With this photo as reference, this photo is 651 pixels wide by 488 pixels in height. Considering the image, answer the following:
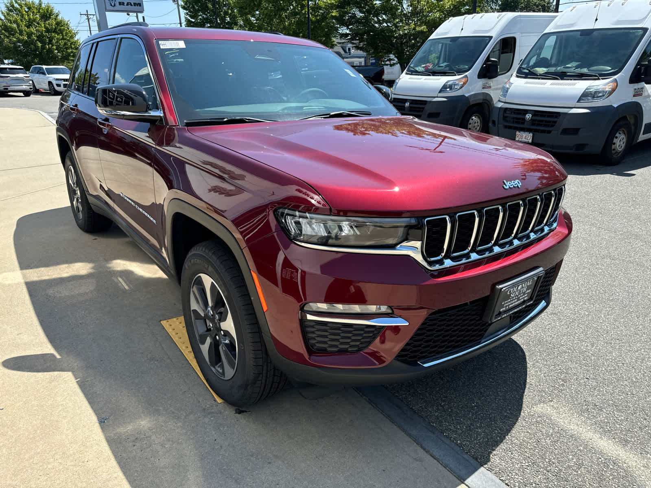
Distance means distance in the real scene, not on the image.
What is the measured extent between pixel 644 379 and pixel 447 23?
9612mm

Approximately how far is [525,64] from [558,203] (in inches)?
287

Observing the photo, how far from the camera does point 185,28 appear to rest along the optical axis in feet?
10.6

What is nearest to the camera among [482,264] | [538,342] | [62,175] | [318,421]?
[482,264]

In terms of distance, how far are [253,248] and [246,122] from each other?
1.06 metres

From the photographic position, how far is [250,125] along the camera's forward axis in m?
2.72

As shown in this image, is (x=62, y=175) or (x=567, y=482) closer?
(x=567, y=482)

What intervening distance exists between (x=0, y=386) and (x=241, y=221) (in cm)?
174

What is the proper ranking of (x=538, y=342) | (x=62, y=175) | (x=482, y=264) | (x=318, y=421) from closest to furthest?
(x=482, y=264)
(x=318, y=421)
(x=538, y=342)
(x=62, y=175)

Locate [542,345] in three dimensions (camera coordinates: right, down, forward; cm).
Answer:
(133, 62, 309)

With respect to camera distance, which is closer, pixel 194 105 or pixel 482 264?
pixel 482 264

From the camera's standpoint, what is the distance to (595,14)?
27.5 ft

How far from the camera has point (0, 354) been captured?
2.95 metres

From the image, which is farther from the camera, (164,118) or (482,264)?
(164,118)

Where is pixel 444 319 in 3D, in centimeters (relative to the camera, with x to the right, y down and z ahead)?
(48, 30, 202)

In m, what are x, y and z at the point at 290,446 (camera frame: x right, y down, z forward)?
(-0.16, 0.92, 2.27)

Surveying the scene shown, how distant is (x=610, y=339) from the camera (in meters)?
3.14

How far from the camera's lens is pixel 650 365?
2.88m

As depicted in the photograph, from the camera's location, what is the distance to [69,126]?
4.54m

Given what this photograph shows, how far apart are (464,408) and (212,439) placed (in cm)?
123

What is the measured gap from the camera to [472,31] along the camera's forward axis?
10102mm

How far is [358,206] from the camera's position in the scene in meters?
1.81

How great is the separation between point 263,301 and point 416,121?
72.3 inches
